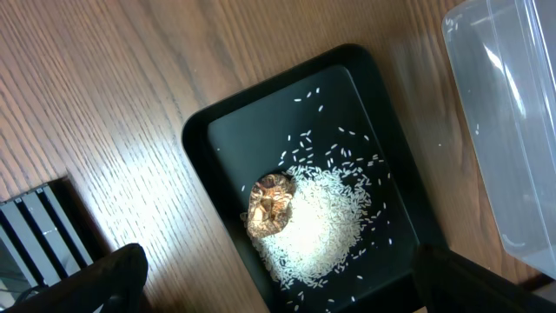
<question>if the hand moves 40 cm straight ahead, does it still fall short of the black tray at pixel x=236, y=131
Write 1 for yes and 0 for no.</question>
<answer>0</answer>
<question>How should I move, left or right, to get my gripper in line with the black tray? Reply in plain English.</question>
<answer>To center on the black tray, the arm must translate left.</answer>
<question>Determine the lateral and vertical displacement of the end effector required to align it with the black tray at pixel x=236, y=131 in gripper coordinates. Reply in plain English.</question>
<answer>To center the black tray at pixel x=236, y=131 on the tool axis, the gripper moves 4.3 cm to the left and 3.0 cm down.</answer>
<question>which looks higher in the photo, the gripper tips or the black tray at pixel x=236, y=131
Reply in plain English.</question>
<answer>The black tray at pixel x=236, y=131 is higher in the photo.</answer>
